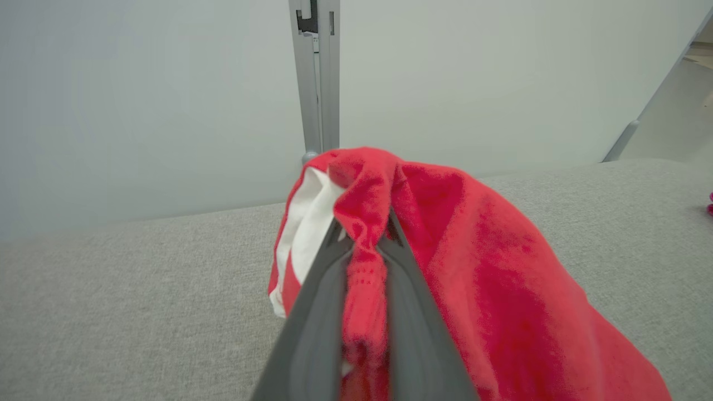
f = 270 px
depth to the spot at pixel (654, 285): 22.2 cm
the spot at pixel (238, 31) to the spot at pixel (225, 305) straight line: 40.8 cm
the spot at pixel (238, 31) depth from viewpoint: 41.7 cm
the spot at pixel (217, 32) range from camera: 41.1 cm
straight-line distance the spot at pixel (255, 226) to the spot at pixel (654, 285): 36.4 cm
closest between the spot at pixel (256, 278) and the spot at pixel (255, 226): The spot at pixel (256, 278)
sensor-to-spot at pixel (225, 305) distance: 19.9 cm
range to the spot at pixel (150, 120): 46.6 cm
